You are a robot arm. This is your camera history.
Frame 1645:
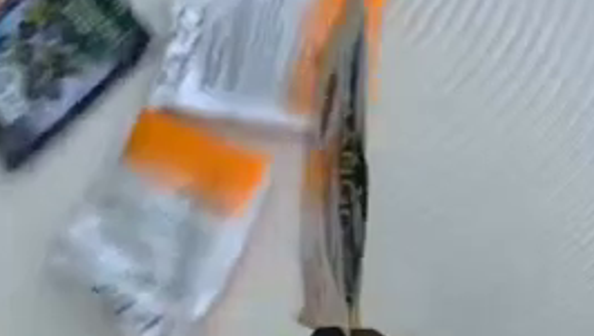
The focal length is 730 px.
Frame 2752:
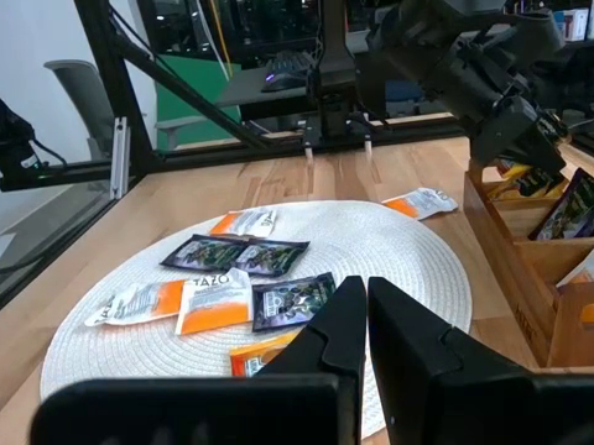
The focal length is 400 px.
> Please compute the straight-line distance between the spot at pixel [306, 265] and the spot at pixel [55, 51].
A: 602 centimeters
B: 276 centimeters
B
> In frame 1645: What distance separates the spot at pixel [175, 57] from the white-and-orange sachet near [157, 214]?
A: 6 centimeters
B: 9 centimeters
A
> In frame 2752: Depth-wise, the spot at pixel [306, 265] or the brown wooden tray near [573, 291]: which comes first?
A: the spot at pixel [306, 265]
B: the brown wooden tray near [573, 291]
B
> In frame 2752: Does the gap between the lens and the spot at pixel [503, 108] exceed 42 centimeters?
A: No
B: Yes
A
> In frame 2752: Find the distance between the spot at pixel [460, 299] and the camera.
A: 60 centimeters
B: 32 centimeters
B
